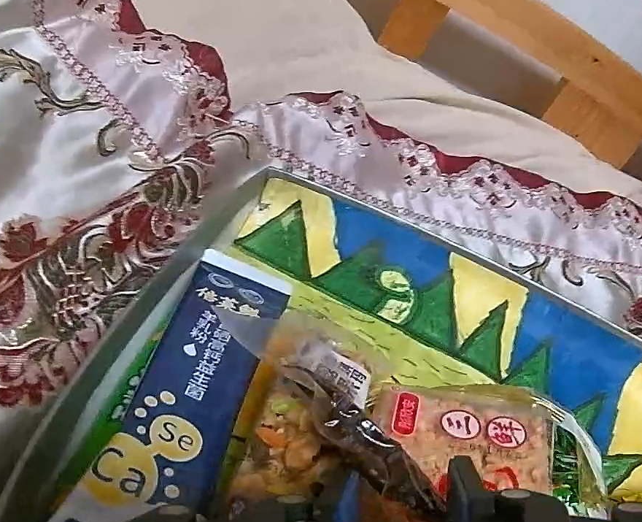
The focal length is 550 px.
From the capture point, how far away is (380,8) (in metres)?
0.484

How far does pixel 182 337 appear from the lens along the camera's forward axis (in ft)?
0.628

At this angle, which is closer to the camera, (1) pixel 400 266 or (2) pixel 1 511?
(2) pixel 1 511

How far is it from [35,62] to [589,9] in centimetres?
54.1

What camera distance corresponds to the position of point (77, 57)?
12.07 inches

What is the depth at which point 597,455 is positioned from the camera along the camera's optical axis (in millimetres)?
238

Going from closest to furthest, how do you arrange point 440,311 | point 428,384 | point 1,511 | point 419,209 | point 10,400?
point 1,511
point 10,400
point 428,384
point 440,311
point 419,209

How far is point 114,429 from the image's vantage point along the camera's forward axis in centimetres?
14.4

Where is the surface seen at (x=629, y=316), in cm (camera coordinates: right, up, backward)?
(24.5, -3.9, -38.0)

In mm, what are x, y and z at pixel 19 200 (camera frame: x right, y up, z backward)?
(-155, 36, -246)

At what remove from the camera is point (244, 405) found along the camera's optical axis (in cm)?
17.5

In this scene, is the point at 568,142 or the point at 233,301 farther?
the point at 568,142

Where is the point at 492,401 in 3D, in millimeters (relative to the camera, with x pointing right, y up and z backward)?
(70, -57, -208)

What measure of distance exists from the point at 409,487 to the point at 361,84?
13.64 inches

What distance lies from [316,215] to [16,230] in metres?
0.168

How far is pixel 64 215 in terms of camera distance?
0.852 ft

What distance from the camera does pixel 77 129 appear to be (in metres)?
0.296

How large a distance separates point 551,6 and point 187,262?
0.500m

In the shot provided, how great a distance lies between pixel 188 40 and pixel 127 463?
31.9 centimetres

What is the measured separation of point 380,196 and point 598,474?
0.231 metres

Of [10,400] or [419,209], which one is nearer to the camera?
[10,400]

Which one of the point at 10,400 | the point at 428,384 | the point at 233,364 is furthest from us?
the point at 428,384

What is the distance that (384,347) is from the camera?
0.269 metres
